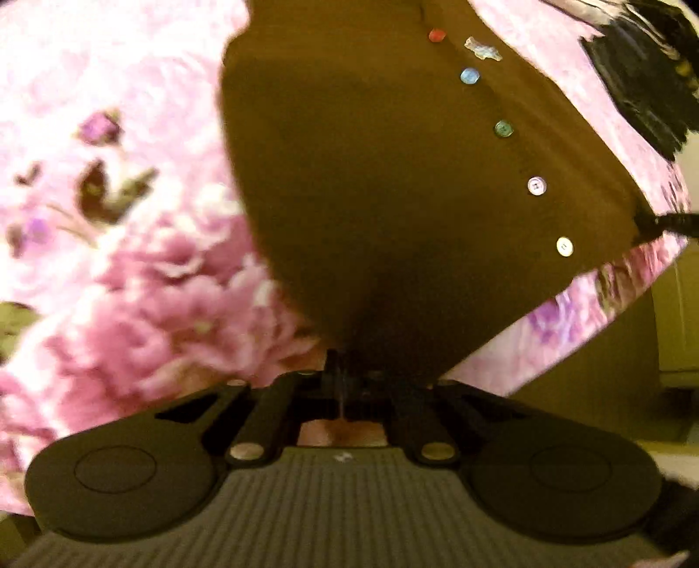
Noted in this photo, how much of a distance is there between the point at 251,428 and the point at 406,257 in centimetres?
17.5

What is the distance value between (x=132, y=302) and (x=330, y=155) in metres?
0.168

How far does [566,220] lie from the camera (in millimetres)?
276

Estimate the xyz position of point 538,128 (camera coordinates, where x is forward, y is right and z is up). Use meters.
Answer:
(0.298, 0.221, 0.180)

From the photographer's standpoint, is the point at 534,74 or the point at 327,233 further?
the point at 534,74

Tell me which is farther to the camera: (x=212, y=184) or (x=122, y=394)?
(x=212, y=184)

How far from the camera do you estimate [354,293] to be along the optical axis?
0.212 meters

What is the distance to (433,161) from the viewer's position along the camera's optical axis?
0.804 feet

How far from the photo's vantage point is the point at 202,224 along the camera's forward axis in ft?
0.642

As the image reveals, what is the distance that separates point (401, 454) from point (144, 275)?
0.187 meters

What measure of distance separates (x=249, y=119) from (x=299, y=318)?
0.151 m

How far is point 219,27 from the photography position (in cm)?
22.6

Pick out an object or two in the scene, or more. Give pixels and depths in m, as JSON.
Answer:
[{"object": "brown vest", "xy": [393, 184], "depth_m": 0.232}, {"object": "buttons", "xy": [538, 186], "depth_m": 0.272}]

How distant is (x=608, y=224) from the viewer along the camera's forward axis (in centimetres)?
29.4

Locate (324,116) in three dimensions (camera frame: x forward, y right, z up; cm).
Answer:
(22.5, -1.6, 12.8)

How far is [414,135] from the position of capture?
0.243 m

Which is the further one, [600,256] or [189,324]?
[600,256]

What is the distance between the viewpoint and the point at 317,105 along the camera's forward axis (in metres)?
0.225
